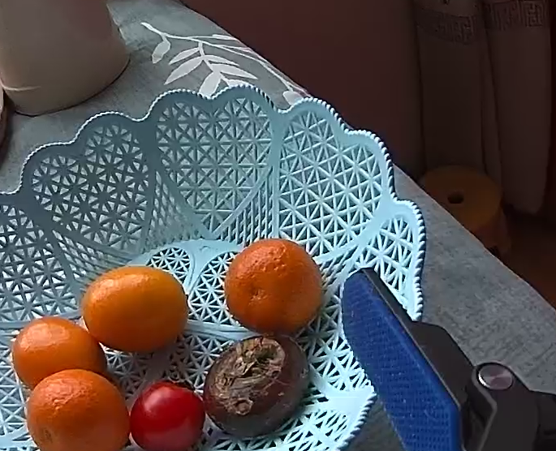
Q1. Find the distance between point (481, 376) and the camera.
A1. 8.2 cm

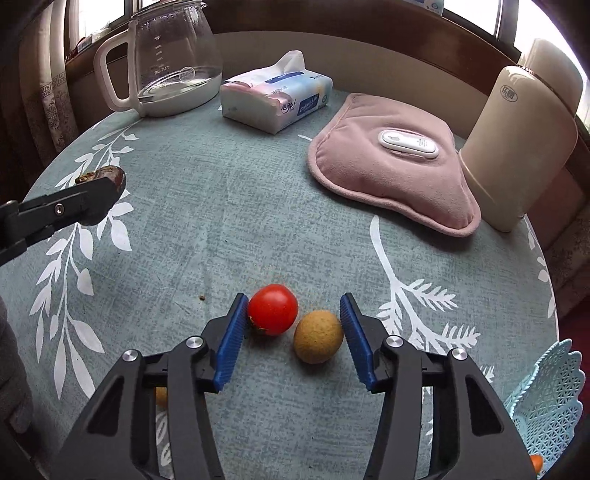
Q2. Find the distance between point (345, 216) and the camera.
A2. 16.7 cm

